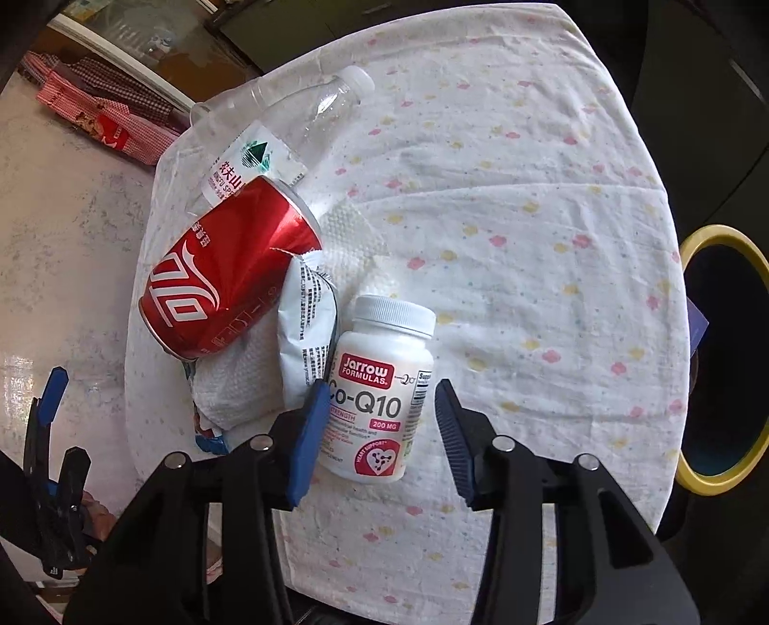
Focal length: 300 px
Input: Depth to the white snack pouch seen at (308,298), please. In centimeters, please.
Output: 12.0 centimeters
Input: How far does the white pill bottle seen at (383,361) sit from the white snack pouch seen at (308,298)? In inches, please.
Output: 1.6 inches
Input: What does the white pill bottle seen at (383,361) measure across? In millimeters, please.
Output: 42 millimeters
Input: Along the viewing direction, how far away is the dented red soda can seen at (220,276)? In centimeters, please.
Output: 13.8 centimeters
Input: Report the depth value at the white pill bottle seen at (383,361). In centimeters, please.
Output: 11.8 centimeters
